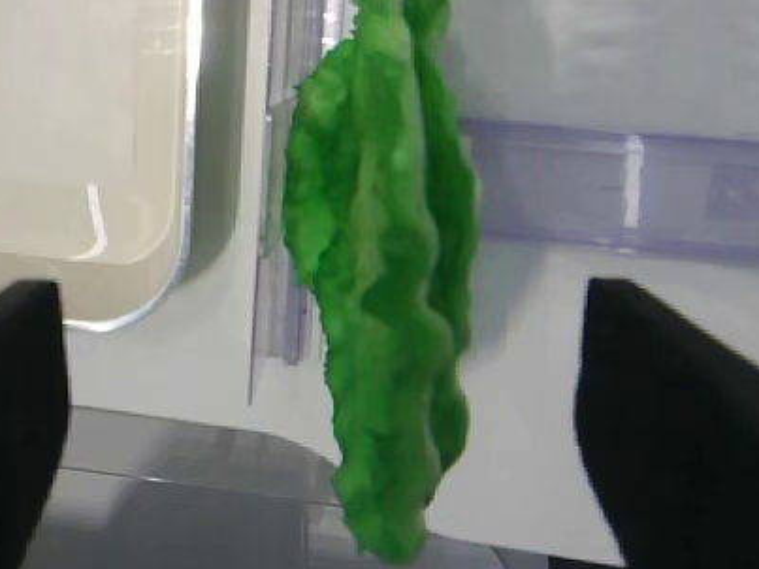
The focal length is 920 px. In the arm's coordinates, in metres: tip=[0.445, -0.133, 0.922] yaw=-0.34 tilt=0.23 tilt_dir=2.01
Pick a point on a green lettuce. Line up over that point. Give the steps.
Green lettuce: at (387, 238)
Spot straight below the gripper: (338, 291)
Gap right in the picture ≈ 0.007 m
Gap up in the picture ≈ 0.009 m
Picture right, in the arm's axes = (cos(yaw), sin(yaw)) = (cos(-0.34), sin(-0.34)) = (0.943, -0.333)
Picture up, in the arm's axes = (-sin(yaw), cos(yaw)) = (0.333, 0.943)
Move = gap right × picture right + gap up × picture up = 0.007 × (0.943, -0.333) + 0.009 × (0.333, 0.943) = (0.010, 0.006) m
Target = tip + move = (0.445, -0.133) + (0.010, 0.006) = (0.455, -0.127) m
Distance to move = √(0.010² + 0.006²) = 0.012 m
Lined up before moving (within 0.02 m)? 0.012 < 0.02, so yes
